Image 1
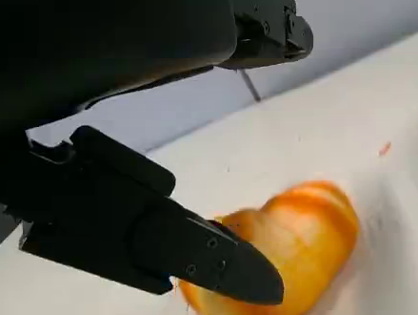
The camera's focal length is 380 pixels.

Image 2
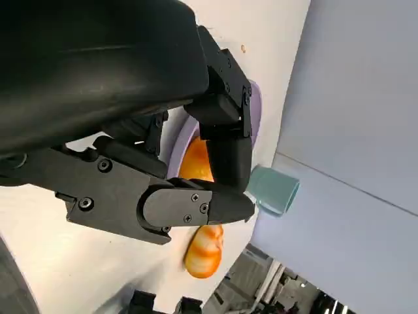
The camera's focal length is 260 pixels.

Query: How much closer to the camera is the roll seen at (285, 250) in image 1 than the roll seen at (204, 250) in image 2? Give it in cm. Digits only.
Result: 23.0
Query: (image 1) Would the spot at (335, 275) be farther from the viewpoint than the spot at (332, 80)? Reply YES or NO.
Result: NO
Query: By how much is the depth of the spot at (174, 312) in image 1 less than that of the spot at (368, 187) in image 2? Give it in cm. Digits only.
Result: 29.0
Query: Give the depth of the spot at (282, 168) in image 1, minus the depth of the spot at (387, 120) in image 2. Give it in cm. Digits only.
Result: -12.9
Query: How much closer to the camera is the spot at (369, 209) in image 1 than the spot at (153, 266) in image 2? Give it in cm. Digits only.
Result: 12.1
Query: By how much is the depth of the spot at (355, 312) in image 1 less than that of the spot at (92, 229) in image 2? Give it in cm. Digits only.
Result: 4.8
